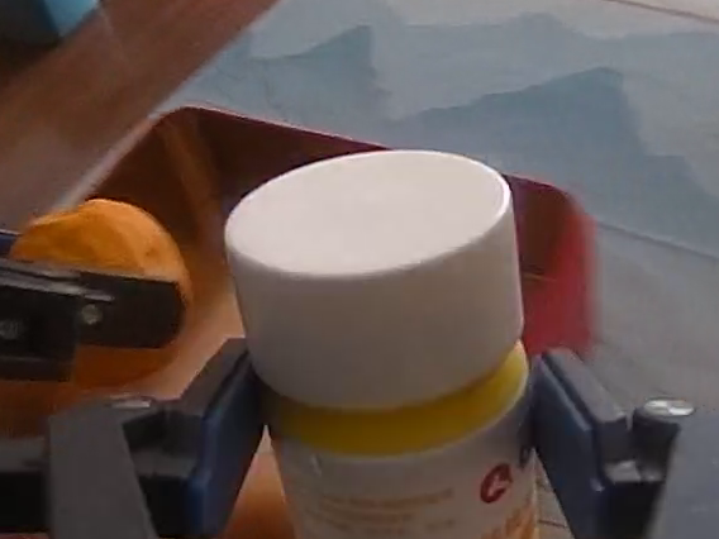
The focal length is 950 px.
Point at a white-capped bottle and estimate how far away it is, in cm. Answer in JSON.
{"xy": [409, 420], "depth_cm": 11.1}
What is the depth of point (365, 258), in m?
0.108
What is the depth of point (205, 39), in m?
1.874
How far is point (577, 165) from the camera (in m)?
0.402
